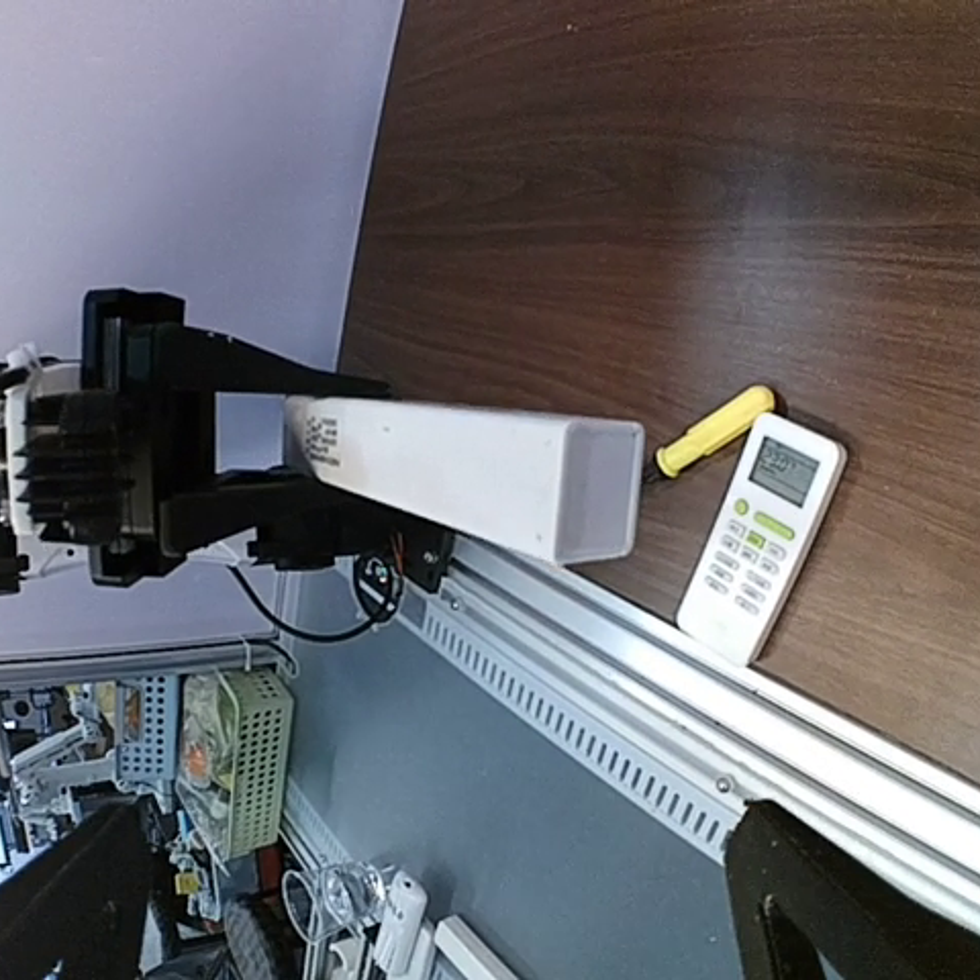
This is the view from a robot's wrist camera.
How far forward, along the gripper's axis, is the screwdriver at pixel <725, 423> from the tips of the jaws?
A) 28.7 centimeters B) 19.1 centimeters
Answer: A
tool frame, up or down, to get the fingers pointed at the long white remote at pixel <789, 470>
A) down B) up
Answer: A
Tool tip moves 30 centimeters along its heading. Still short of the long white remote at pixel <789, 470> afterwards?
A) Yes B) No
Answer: B
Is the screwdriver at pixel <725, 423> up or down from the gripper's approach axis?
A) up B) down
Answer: B
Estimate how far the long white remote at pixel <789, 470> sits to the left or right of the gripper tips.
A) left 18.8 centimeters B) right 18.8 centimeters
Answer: B
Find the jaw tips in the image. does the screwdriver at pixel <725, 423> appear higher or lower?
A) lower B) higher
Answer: B
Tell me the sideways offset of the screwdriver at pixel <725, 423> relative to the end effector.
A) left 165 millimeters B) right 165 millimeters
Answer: B
